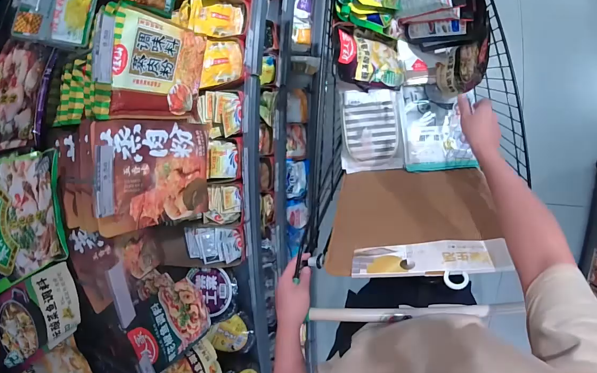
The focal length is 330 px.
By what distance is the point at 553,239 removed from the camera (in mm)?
322

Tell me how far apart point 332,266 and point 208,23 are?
0.660 metres

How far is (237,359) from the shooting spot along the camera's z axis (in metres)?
0.940

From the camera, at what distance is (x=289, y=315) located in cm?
56.5

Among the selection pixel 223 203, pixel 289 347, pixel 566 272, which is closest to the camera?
pixel 566 272

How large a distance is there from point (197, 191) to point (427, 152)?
0.599 m

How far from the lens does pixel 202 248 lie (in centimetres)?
90.6

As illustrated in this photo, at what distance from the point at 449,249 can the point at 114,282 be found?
56.8 centimetres

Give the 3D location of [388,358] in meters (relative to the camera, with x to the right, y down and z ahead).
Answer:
(0.110, 0.221, 0.366)

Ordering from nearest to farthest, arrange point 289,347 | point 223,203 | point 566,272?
point 566,272
point 289,347
point 223,203

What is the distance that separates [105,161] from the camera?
41.5 centimetres

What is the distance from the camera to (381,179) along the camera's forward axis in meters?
0.855

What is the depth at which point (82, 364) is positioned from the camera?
0.500 meters

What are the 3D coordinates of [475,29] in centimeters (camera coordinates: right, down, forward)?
(40.0, -38.0, 62.4)

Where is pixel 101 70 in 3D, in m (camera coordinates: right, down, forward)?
(-0.281, -0.162, 0.378)

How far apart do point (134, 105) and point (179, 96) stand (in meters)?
0.108

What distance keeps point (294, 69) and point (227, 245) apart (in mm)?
734

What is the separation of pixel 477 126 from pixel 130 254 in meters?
0.747

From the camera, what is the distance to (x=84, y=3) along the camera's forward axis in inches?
15.03

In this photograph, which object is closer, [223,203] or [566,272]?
[566,272]

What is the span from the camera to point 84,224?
0.482 meters
